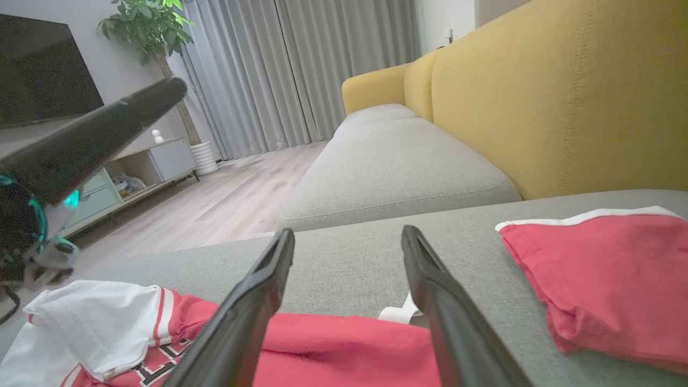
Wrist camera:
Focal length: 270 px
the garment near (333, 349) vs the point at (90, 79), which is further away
The point at (90, 79) is farther.

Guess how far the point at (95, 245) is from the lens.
About 1781 mm from the camera.

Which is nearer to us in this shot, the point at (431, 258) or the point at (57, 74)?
Going with the point at (431, 258).

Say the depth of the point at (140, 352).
235 mm from the camera.

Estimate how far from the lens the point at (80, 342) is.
Approximately 232 mm.

